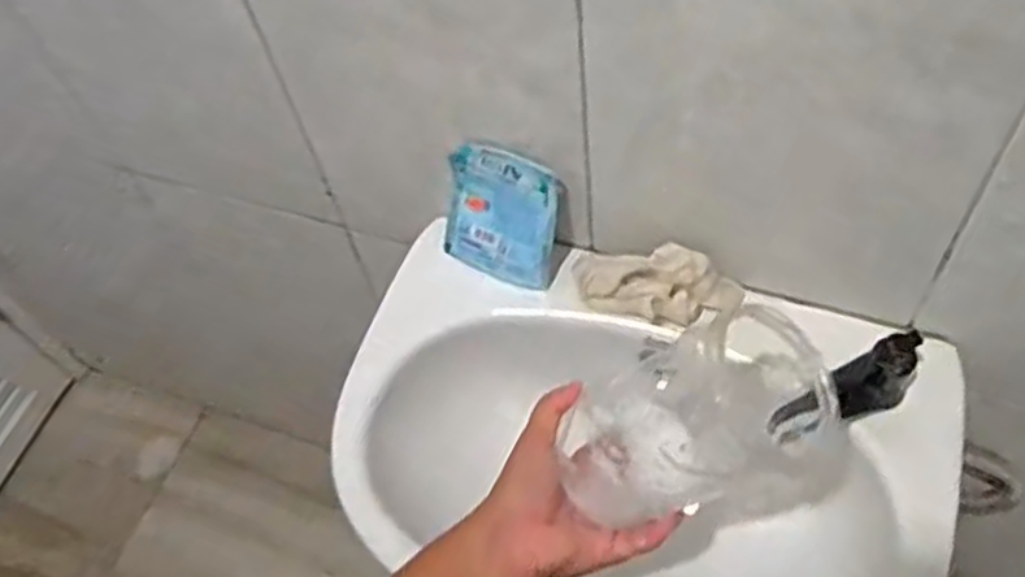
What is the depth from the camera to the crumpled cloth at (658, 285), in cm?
68.2
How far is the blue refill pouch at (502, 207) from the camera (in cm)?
70.5
